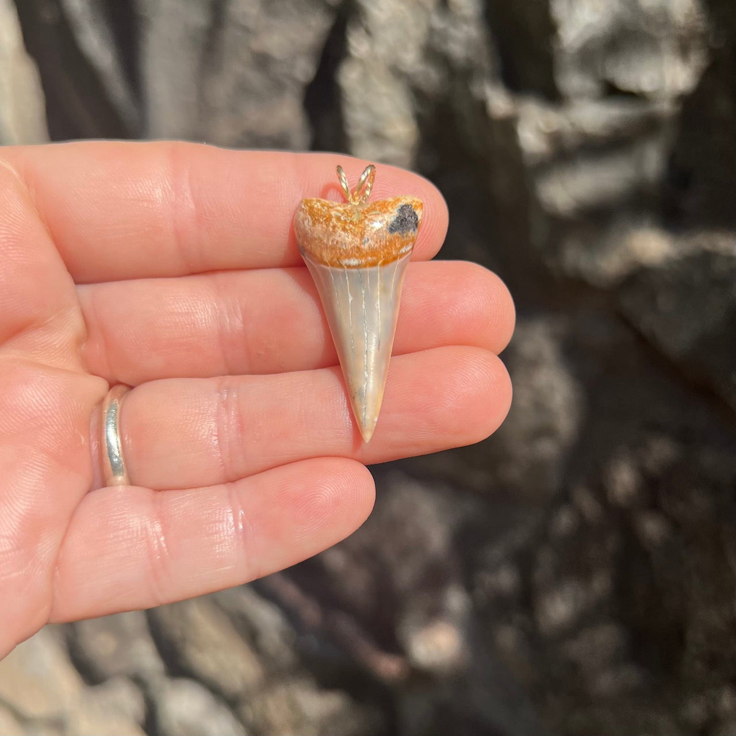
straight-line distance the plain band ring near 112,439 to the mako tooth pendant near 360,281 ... 55 mm.
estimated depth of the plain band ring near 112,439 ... 185 mm.
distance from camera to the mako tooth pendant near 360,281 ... 187 mm.
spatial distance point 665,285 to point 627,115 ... 36 mm.
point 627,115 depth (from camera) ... 204 mm.
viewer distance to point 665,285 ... 208 mm.
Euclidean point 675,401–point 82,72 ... 149 mm.
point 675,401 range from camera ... 214 mm.
